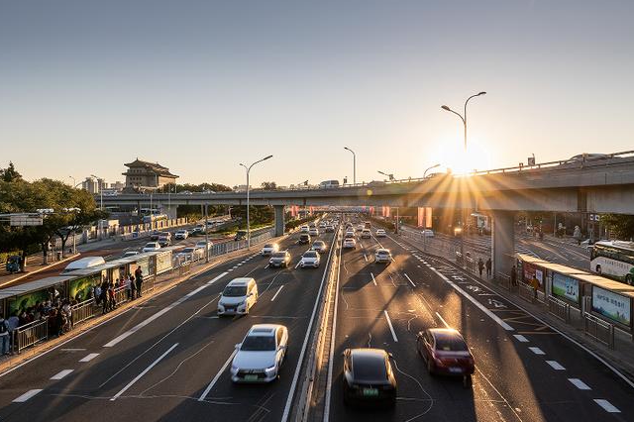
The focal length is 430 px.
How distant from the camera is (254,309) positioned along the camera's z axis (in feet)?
84.9

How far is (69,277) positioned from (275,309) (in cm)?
1131

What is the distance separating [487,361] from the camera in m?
17.1

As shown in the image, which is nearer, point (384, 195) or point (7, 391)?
point (7, 391)

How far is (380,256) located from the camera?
4560 centimetres

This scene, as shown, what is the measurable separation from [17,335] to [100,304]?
797 cm

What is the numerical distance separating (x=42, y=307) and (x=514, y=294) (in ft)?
94.2

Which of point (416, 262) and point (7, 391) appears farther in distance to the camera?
point (416, 262)

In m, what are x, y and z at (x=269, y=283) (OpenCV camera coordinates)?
(-3.73, 5.81, 34.24)

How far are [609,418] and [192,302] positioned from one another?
2292cm

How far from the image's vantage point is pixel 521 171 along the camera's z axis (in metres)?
30.1

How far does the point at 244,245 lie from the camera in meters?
62.7

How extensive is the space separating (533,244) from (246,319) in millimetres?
64175

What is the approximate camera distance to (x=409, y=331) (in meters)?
21.2

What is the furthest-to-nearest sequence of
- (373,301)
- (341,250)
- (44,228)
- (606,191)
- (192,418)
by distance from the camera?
1. (341,250)
2. (44,228)
3. (373,301)
4. (606,191)
5. (192,418)

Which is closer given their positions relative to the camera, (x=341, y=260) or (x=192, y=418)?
(x=192, y=418)

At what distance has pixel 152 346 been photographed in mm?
19122

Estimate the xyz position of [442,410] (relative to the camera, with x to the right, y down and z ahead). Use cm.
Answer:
(376, 599, 1280)

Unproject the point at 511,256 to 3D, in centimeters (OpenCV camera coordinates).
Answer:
(1583, 368, 3453)

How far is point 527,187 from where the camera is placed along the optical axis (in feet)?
93.2

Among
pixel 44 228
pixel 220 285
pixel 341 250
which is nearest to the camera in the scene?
pixel 220 285

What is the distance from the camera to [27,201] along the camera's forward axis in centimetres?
4270

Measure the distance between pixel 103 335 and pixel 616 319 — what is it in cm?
2460
